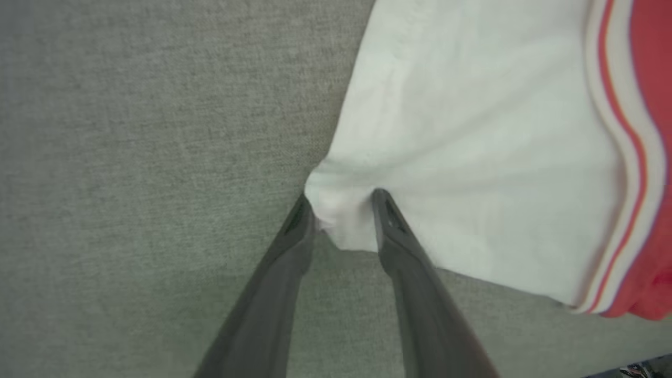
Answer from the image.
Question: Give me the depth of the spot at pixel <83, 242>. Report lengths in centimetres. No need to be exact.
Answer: 9 centimetres

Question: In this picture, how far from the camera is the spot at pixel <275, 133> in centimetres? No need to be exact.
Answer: 9 centimetres

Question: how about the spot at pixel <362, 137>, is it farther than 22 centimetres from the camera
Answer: no

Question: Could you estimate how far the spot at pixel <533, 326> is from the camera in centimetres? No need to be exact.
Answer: 11 centimetres

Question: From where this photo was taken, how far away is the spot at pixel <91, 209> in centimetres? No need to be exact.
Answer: 9 centimetres

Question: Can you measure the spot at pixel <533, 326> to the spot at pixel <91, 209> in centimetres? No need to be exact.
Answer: 19 centimetres

